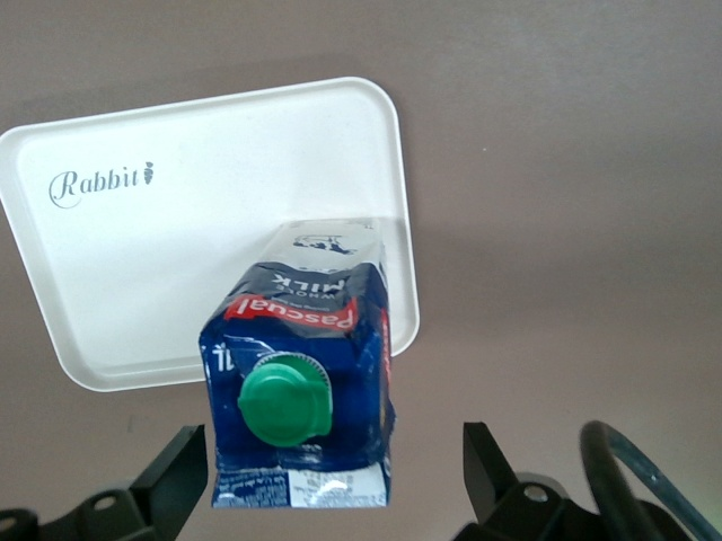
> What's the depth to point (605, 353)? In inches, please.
15
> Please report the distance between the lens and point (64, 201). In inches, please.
13
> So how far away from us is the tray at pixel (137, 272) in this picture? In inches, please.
14
